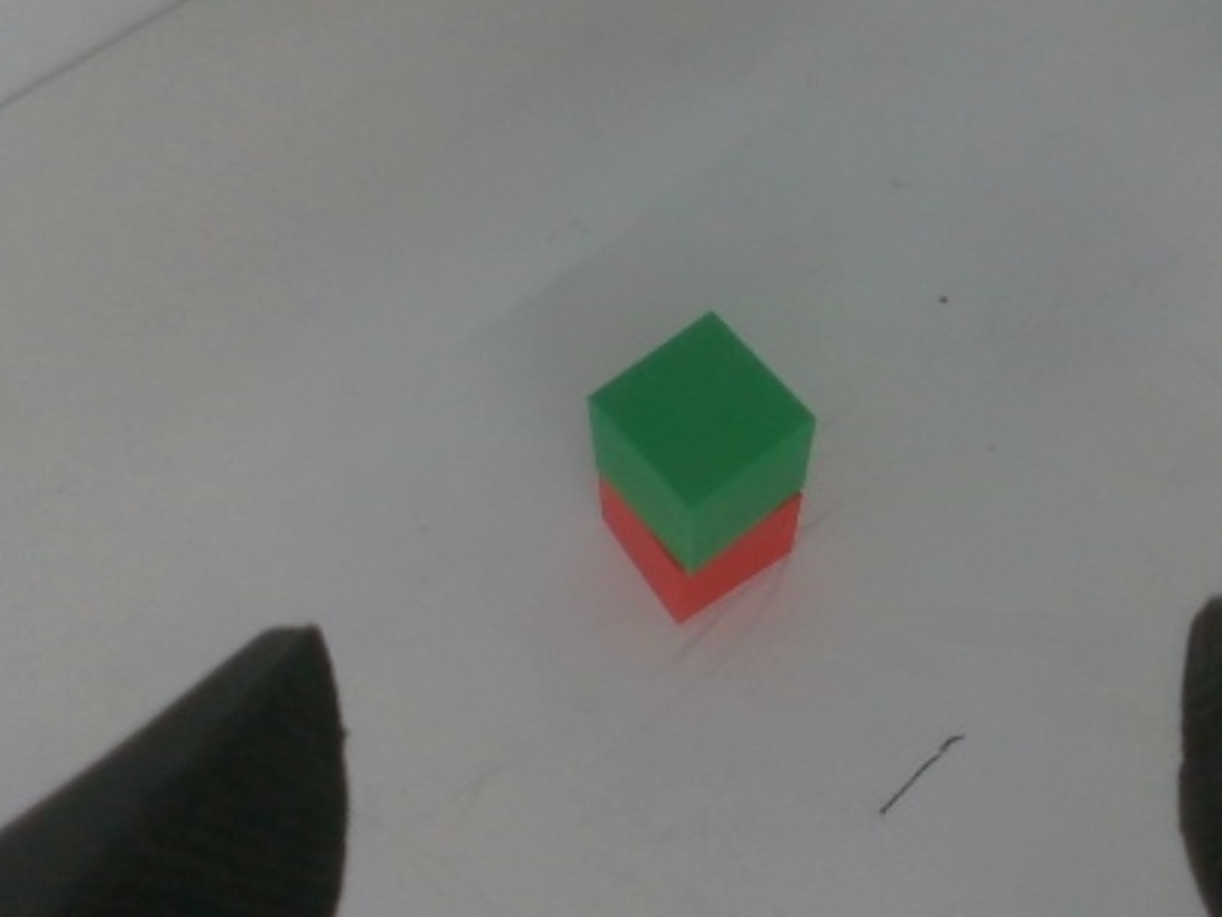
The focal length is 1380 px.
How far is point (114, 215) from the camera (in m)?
0.599
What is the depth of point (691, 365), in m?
0.423
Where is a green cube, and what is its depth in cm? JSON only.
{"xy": [704, 429], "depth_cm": 41.3}
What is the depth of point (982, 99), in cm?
63.3
